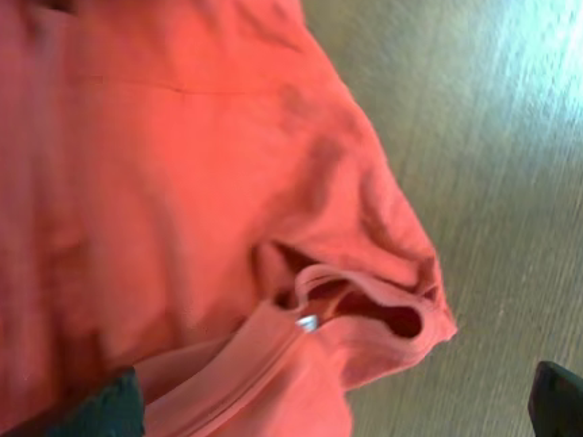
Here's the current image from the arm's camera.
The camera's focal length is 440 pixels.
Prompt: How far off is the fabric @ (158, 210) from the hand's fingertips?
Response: 12.7 cm

